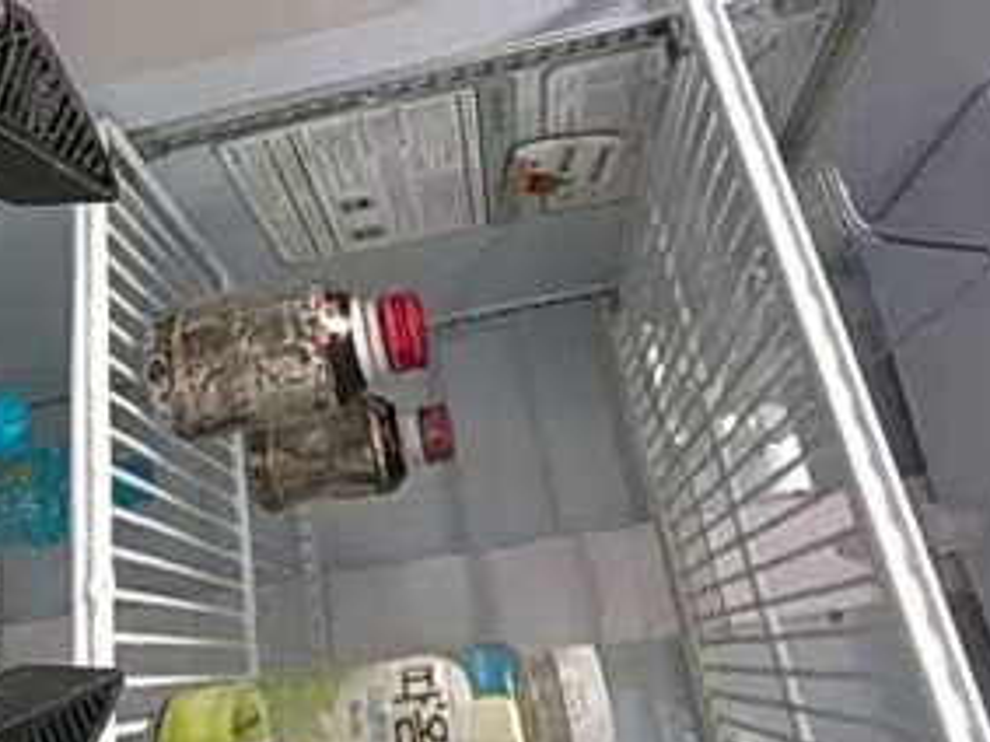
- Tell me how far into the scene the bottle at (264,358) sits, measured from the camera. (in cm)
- About 33.9 centimeters.
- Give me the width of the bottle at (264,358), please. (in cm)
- My estimate is 5.9 centimeters.
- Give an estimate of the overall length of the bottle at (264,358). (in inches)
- Around 5.0 inches long.
